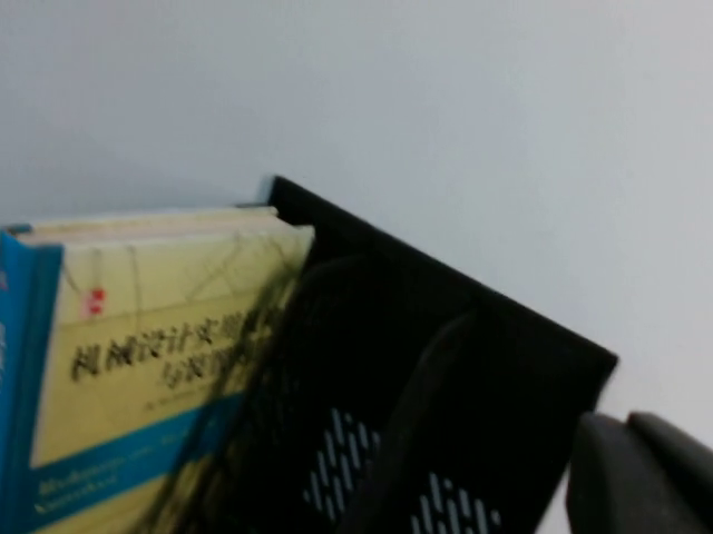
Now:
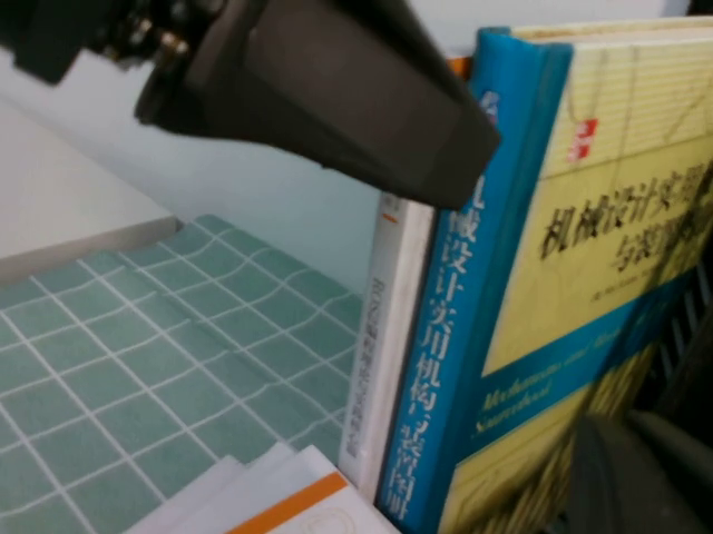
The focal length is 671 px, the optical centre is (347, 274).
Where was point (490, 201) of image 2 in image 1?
[10, 343]
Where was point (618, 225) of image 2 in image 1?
[156, 355]
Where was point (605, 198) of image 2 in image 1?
[132, 338]
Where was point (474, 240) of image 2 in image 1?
[3, 369]
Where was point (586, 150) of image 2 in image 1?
[99, 309]
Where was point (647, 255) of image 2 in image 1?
[200, 375]
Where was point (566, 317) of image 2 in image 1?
[118, 422]
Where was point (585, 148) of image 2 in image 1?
[97, 307]
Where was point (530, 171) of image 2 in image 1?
[42, 324]
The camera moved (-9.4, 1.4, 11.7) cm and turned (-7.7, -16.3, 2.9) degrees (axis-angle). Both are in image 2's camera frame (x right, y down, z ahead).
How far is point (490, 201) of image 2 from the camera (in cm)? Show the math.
Same point in image 1: (10, 343)
Lens distortion: small
Without the rotation = (10, 343) rotated by (7.7, 16.3, -2.9) degrees = (227, 261)
Parallax in x = 227 - 490 = -263 px
Pixels from centre = 227 - 347 = -120 px
Depth = (focal length * move right - pixels from centre * move ahead) / parallax = (671 * (-9.4) - (-120) * 11.7) / (-263) = (-6307.4 - (-1404)) / (-263) = -4903.4 / (-263) = 18.6 cm
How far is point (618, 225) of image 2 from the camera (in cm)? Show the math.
Same point in image 1: (156, 355)
Lens distortion: small
Without the rotation = (156, 355) rotated by (7.7, 16.3, -2.9) degrees = (355, 267)
Parallax in x = 355 - 618 = -263 px
Pixels from centre = 355 - 347 = 8 px
Depth = (focal length * move right - pixels from centre * move ahead) / parallax = (671 * (-9.4) - 8 * 11.7) / (-263) = (-6307.4 - 93.6) / (-263) = -6401 / (-263) = 24.3 cm
